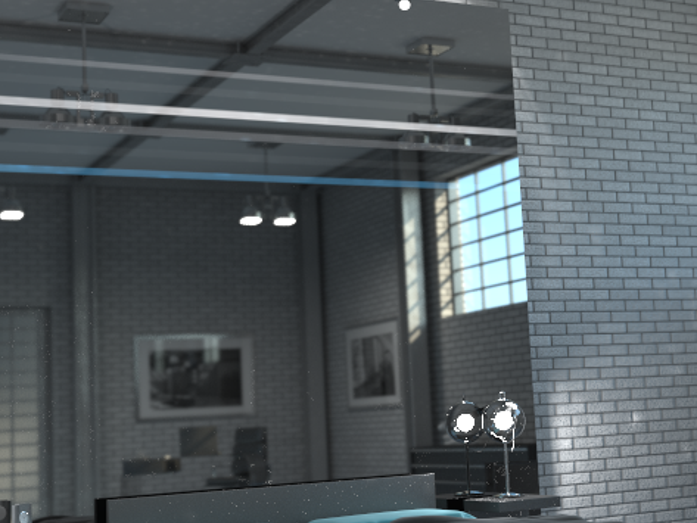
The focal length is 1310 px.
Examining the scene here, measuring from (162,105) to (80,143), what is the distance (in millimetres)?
501

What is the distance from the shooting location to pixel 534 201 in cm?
823

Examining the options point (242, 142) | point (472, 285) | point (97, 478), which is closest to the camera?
point (97, 478)

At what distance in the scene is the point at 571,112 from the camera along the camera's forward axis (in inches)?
332

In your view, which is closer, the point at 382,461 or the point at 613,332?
the point at 382,461

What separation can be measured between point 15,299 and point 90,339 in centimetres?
42

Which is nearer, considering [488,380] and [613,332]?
[488,380]

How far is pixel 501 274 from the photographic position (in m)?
7.89

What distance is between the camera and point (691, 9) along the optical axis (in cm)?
899

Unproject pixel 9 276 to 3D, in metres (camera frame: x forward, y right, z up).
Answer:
(6.71, -1.69, -0.07)

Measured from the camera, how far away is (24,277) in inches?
265

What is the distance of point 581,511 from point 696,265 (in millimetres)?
1884

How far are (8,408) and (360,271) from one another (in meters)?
2.06

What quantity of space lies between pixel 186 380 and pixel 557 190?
2777mm

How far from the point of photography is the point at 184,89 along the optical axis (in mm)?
7217

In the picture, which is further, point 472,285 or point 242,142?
point 472,285

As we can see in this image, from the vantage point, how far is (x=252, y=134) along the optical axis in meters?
7.34

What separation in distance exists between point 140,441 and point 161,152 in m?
1.53

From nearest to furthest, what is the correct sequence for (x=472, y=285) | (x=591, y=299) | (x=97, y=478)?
(x=97, y=478)
(x=472, y=285)
(x=591, y=299)

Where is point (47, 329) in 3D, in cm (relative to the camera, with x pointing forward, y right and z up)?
(676, -151, -34)

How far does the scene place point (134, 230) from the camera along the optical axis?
700cm

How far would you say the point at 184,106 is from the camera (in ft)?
23.6

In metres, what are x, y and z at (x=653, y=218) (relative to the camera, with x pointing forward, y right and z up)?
(8.62, 2.04, 0.29)
